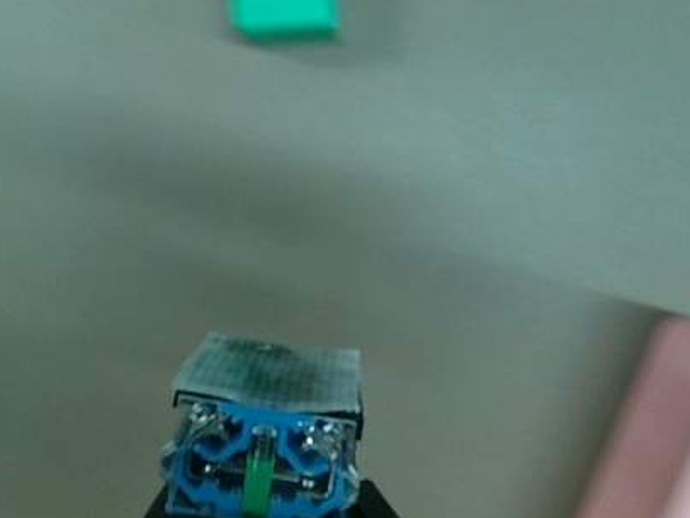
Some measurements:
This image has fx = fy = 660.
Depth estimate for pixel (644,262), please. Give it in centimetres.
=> Somewhere near 37.8 cm.
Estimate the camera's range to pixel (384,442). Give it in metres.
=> I'd estimate 0.406 m.
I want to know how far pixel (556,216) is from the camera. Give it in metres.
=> It's roughly 0.378 m from the lens.
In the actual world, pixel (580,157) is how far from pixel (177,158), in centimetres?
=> Estimated: 23.2 cm.
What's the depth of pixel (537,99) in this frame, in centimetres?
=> 37.0 cm, roughly.
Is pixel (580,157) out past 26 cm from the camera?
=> Yes.
